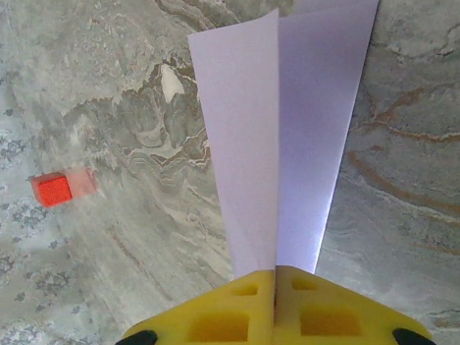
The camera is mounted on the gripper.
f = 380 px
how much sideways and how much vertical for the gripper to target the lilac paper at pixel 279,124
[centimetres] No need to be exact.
Right 0 cm / up 3 cm
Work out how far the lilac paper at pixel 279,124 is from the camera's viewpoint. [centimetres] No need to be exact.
11 cm
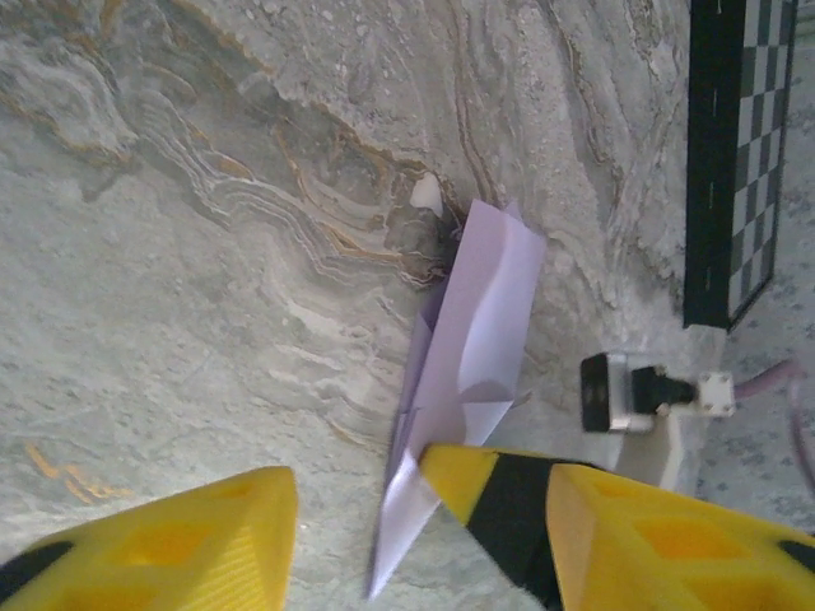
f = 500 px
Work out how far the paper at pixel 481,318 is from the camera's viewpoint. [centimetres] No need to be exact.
26 cm
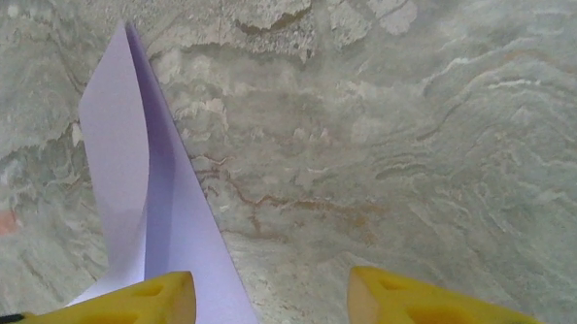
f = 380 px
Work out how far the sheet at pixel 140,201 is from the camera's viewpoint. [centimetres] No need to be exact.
24 cm
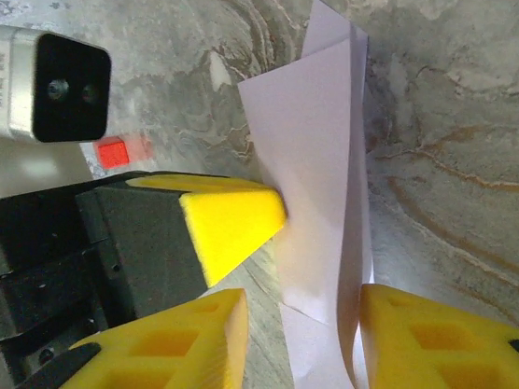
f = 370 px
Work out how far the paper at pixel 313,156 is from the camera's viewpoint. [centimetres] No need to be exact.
12 cm
